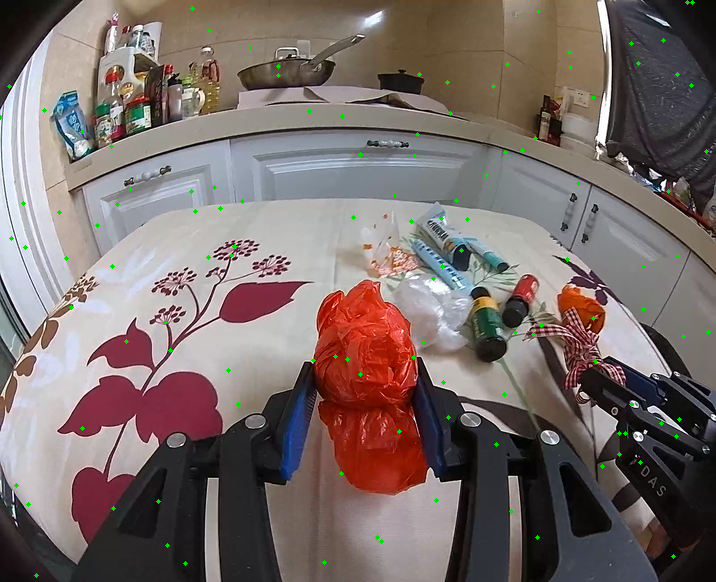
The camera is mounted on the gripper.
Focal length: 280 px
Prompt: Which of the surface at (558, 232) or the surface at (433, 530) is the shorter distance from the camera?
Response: The surface at (433, 530)

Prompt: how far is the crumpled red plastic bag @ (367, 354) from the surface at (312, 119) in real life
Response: About 60.8 centimetres

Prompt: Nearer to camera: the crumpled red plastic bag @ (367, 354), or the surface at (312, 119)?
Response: The crumpled red plastic bag @ (367, 354)

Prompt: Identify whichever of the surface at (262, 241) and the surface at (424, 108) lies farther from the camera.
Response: The surface at (424, 108)

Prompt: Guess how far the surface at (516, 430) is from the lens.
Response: About 13.6 centimetres

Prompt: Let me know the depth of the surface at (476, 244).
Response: About 32.3 centimetres

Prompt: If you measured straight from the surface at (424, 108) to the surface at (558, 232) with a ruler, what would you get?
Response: About 54.6 centimetres

